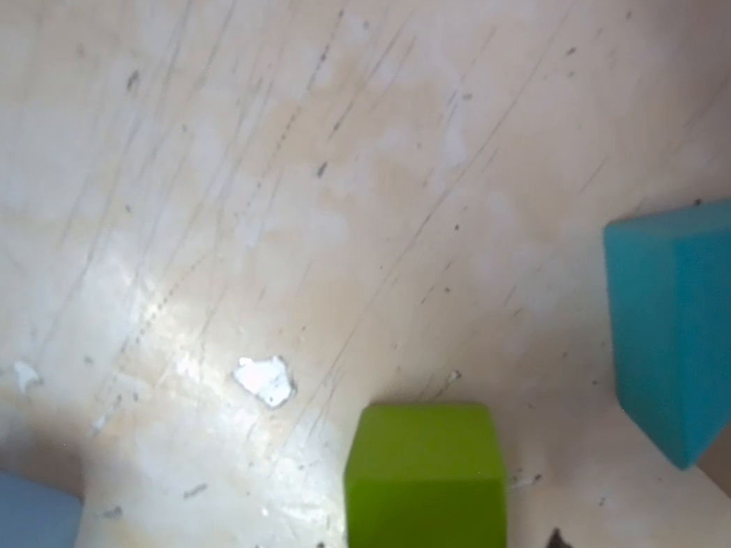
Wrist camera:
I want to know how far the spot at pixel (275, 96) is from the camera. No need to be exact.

Looks like 4 in.

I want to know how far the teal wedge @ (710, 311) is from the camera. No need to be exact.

Looks like 3 in.

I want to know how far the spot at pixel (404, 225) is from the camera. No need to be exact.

Looks like 4 in.

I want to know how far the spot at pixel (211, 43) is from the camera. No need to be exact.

Looks like 4 in.

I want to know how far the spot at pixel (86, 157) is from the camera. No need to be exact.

Looks like 4 in.

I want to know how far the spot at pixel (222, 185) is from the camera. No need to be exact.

Looks like 4 in.

